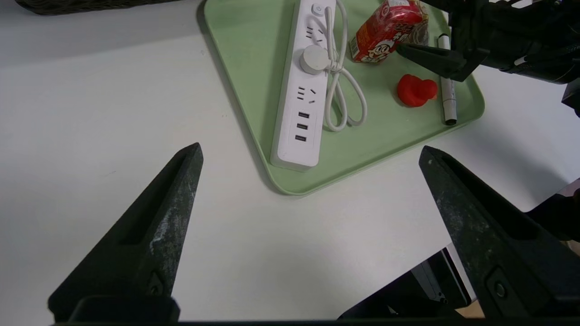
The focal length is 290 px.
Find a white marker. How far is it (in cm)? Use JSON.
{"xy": [451, 114], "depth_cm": 42.5}
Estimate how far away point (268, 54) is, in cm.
36.7
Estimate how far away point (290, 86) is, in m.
0.332
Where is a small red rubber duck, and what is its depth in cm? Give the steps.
Location: (415, 89)
Endpoints: (397, 87), (435, 97)
Size in the image = sqrt((435 - 397)^2 + (97 - 87)^2) = 39 px
Actual size ≈ 5.2 cm
Distance = focal length * actual size / size in the image = 290 * 5.2 / 39 = 38.7 cm
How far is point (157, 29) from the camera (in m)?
0.333
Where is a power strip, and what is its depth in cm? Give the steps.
Location: (302, 93)
Endpoints: (283, 80), (326, 86)
Size in the image = sqrt((326 - 283)^2 + (86 - 80)^2) = 43 px
Actual size ≈ 5.2 cm
Distance = focal length * actual size / size in the image = 290 * 5.2 / 43 = 35.1 cm
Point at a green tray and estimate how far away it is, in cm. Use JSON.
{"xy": [248, 23], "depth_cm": 36.8}
